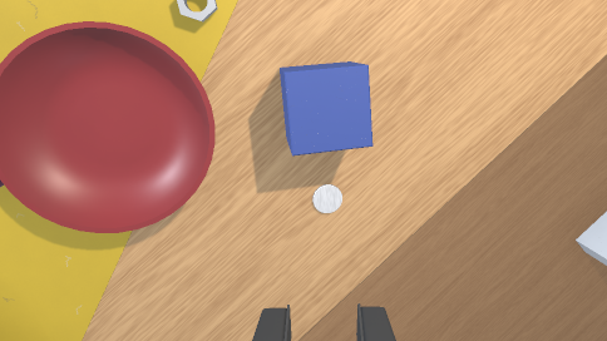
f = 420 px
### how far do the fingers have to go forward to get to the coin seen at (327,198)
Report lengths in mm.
150 mm

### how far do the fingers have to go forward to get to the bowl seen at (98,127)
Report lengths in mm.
140 mm

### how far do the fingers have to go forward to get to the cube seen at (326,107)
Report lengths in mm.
126 mm

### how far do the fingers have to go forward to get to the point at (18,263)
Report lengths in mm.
116 mm

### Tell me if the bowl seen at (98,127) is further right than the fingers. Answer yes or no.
no

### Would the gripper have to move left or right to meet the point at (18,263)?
left

